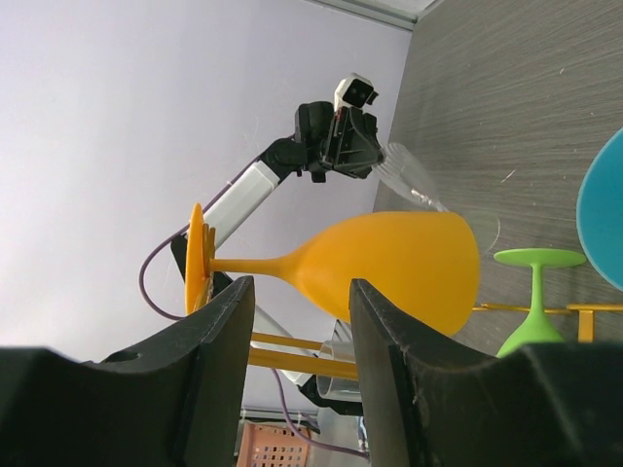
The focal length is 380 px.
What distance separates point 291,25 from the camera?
2.763 ft

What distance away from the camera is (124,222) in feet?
2.80

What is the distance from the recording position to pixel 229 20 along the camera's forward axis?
0.82 meters

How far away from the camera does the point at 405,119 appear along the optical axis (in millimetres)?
799

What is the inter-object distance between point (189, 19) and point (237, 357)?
88.3cm

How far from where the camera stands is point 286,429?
985 mm

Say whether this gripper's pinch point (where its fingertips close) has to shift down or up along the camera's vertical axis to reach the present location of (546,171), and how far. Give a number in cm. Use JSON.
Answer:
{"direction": "up", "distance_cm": 9.0}

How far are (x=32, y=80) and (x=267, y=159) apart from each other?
1.792 ft

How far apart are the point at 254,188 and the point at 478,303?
1.235 ft

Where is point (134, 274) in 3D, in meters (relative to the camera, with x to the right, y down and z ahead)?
(-0.396, 0.085, 0.879)

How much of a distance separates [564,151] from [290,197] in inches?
23.74

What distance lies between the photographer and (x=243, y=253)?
919 mm

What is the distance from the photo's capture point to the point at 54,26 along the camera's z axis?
763mm

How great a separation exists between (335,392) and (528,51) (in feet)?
1.82

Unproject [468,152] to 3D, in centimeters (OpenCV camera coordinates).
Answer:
(23.9, -12.6, 56.1)

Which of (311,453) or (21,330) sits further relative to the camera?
(311,453)

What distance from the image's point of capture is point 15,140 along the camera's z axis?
2.579 feet

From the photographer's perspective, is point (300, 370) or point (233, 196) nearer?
point (300, 370)

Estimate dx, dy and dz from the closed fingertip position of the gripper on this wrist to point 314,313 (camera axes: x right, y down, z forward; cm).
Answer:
(2.4, 17.8, 84.1)

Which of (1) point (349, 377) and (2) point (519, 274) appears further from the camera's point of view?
(2) point (519, 274)

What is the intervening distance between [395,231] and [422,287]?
3.8cm

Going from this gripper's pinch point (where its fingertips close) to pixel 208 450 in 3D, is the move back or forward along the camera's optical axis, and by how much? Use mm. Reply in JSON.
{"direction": "back", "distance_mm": 69}

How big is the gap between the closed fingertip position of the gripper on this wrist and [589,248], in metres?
0.13

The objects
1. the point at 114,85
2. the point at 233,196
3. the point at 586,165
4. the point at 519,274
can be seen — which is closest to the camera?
the point at 586,165

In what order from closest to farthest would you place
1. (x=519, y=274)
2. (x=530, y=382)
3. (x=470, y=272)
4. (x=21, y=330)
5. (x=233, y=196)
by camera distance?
(x=530, y=382) → (x=470, y=272) → (x=519, y=274) → (x=233, y=196) → (x=21, y=330)

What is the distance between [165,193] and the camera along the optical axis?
85.8cm

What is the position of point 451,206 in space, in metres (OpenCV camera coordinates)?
(0.220, -0.047, 0.578)
